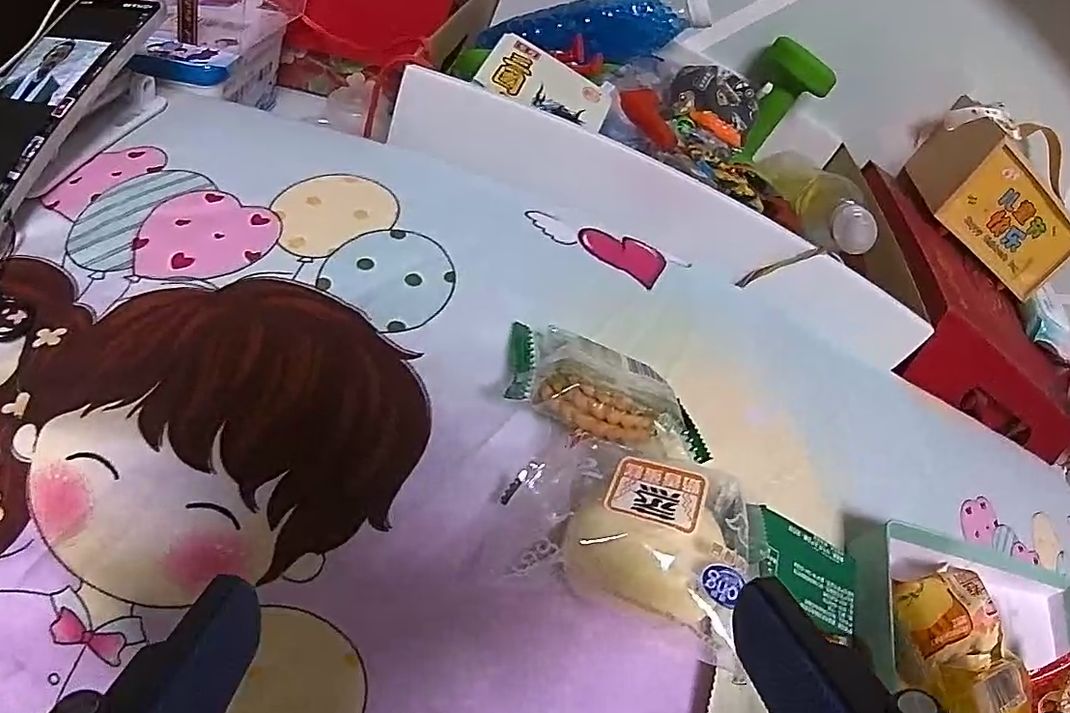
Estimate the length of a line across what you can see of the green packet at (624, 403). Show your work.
Actual size ≈ 8.8 cm
Edges: (508, 353), (702, 437)
Size in the image = √((702 - 508)² + (437 - 353)²) = 211 px
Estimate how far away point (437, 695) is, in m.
0.17
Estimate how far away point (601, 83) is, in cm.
44.4
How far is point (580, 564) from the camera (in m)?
0.18
